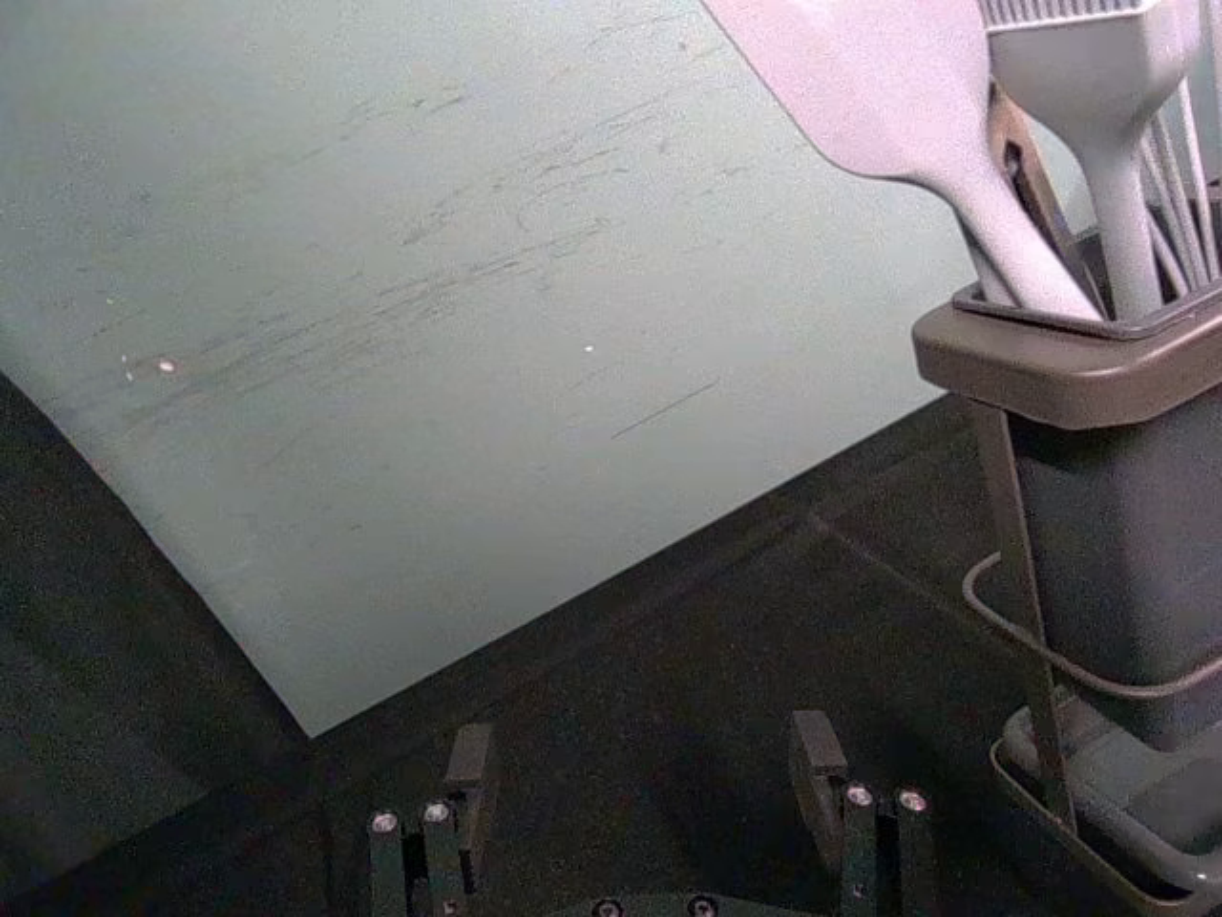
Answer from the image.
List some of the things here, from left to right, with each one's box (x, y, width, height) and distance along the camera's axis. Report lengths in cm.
light gray spatula: [705, 0, 395, 319], 14.2 cm
dark gray utensil holder: [913, 285, 309, 466], 14.7 cm

